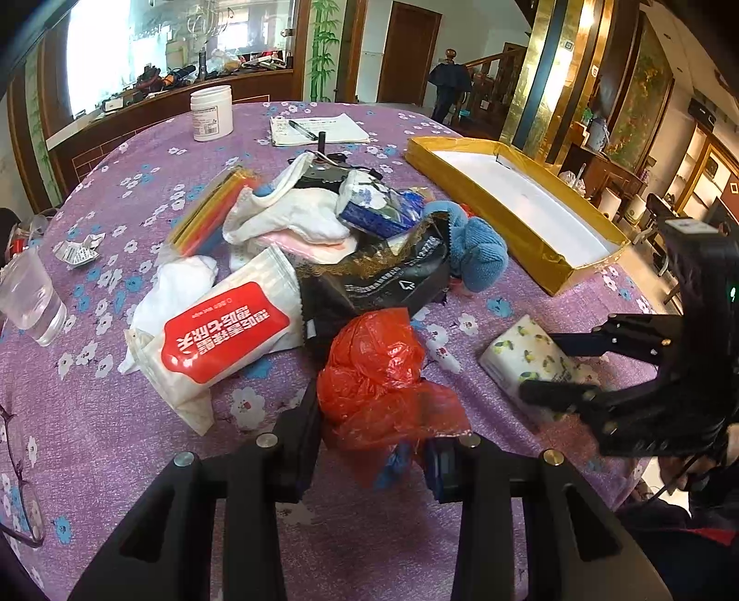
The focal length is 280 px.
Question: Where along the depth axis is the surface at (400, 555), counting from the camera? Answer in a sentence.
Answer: The estimated depth of the surface at (400, 555) from the camera is 10.3 centimetres.

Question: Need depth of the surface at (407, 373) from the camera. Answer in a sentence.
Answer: In camera coordinates, the surface at (407, 373) has a depth of 9.8 centimetres.

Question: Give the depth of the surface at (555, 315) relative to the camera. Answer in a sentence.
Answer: Along the camera's viewing axis, the surface at (555, 315) is 23.0 centimetres out.

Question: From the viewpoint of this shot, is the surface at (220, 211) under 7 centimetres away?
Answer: no

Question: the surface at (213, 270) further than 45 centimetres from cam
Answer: no

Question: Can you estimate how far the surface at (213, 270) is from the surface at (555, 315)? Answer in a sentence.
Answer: The direct distance between the surface at (555, 315) and the surface at (213, 270) works out to 30.3 centimetres.

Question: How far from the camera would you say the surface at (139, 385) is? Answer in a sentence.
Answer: The photo places the surface at (139, 385) at a depth of 14.3 centimetres.

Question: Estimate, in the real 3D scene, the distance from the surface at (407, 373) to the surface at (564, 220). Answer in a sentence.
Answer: The surface at (407, 373) and the surface at (564, 220) are 42.8 centimetres apart.

